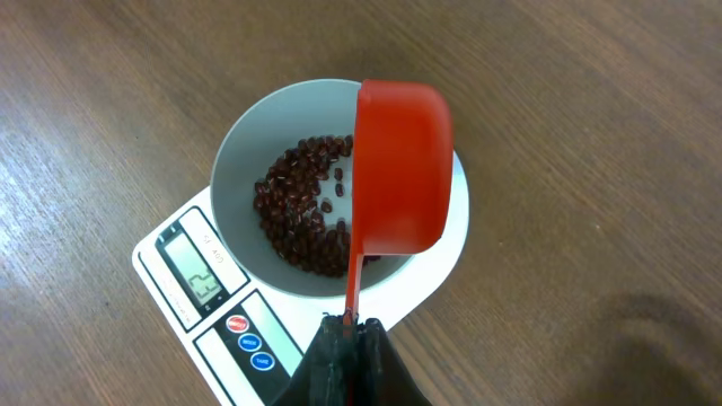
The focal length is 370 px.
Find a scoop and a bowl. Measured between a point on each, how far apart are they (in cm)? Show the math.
Scoop: at (402, 134), depth ≈ 9.9 cm
Bowl: at (307, 111), depth ≈ 22.2 cm
Difference across the image ≈ 5.6 cm
Depth difference = 22.2 - 9.9 = 12.3 cm
Straight-line distance = √(difference across the image² + depth difference²) = √(5.6² + 12.3²) = 13.5 cm
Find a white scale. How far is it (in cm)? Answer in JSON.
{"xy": [244, 326], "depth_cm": 23.9}
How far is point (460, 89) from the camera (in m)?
0.303
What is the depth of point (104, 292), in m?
0.266
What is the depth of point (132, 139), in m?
0.297
